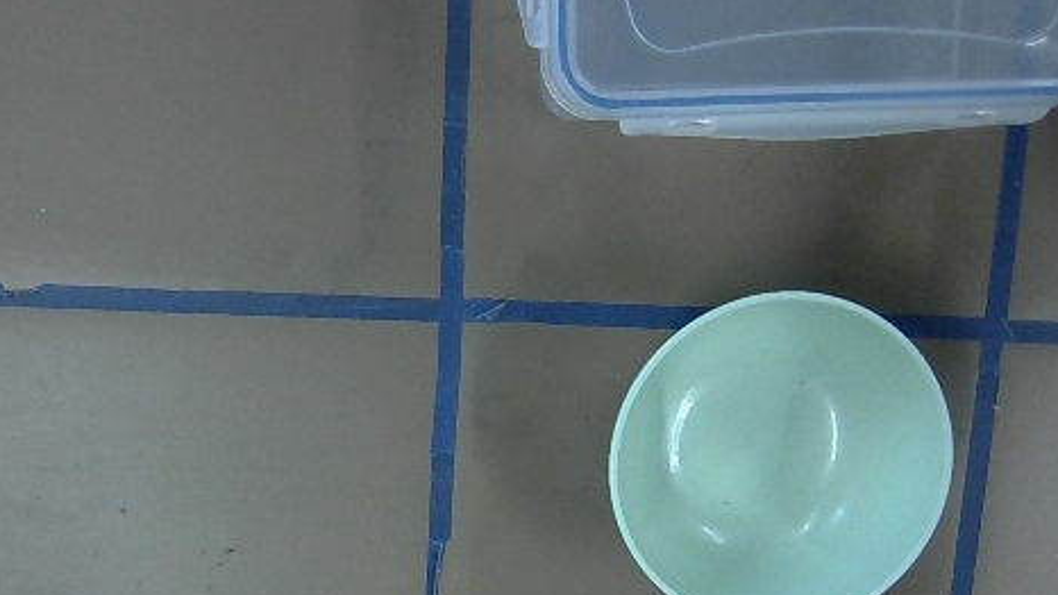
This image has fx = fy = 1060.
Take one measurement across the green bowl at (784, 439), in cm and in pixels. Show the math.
Physical size: about 13.4 cm
Opposite edges: (657, 584), (904, 337)
Size in the image = sqrt((904 - 657)^2 + (584 - 337)^2) = 349 px
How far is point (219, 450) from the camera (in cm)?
46.2
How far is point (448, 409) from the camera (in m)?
0.462
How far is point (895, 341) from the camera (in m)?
0.405
